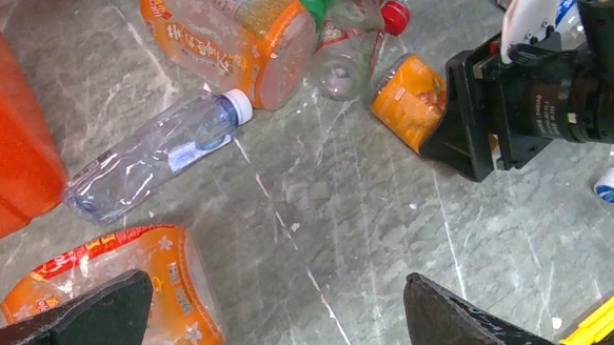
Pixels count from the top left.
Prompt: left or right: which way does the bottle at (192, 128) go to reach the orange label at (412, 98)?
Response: Right.

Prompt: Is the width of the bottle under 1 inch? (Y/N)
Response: N.

